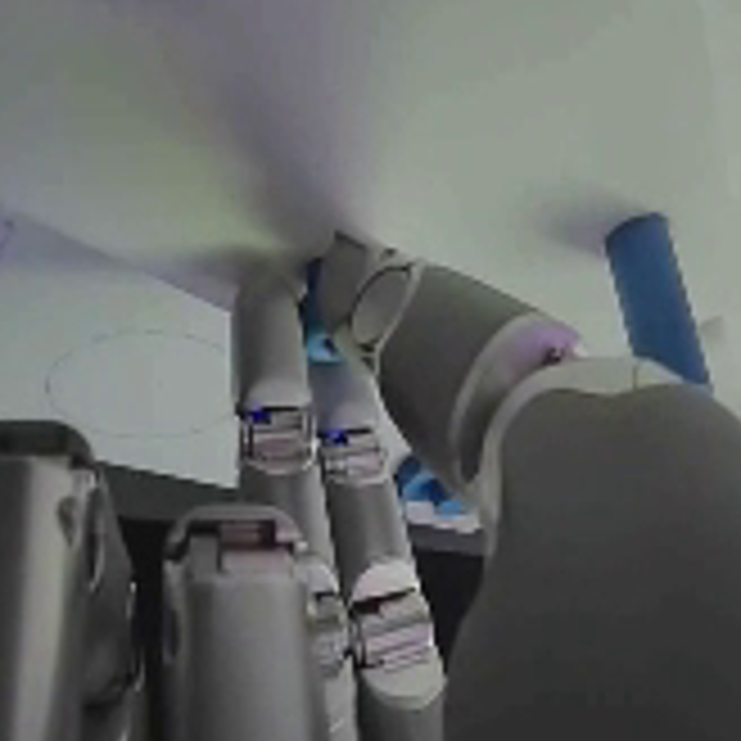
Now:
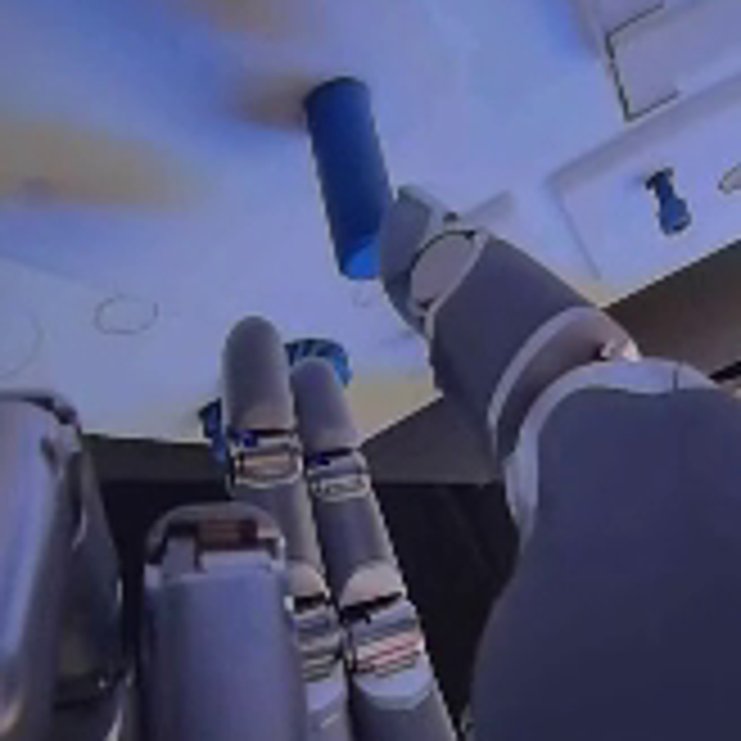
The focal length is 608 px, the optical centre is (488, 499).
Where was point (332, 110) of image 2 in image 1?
[639, 242]
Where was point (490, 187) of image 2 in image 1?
[708, 312]
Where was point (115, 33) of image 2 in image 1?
[452, 120]
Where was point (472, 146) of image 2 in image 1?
[711, 276]
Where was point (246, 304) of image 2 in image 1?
hidden
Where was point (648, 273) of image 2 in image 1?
out of view
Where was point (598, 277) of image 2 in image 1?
out of view
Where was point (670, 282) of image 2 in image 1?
out of view
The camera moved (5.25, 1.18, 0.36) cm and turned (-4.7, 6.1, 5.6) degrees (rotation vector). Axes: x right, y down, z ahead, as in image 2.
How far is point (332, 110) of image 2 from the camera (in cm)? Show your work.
Same point in image 1: (639, 242)
Lens distortion: too large to triangulate
Depth by eye ~ 12.8 cm
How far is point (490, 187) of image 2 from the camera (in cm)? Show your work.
Same point in image 1: (708, 312)
Lens distortion: too large to triangulate
Depth by eye ~ 21.2 cm
